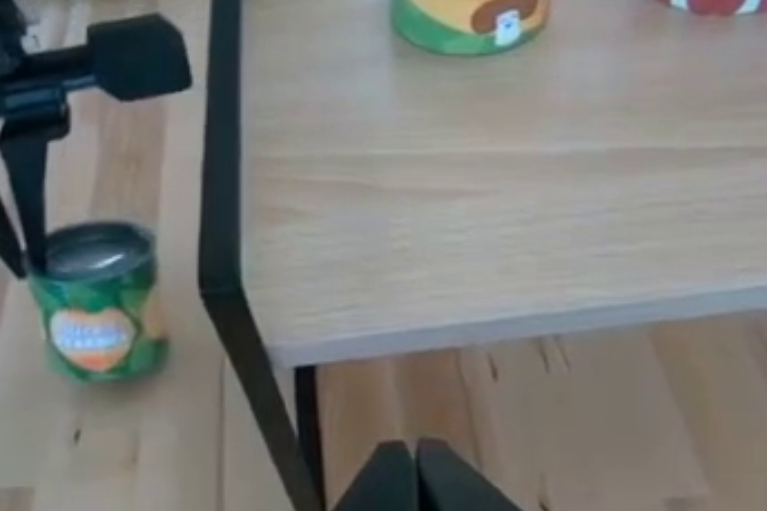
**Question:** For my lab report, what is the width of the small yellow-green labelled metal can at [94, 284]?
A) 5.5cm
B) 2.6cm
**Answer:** A

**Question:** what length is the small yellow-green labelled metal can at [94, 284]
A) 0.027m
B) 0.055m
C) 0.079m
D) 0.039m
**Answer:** C

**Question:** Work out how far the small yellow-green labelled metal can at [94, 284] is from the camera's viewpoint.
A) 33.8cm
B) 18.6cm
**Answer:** A

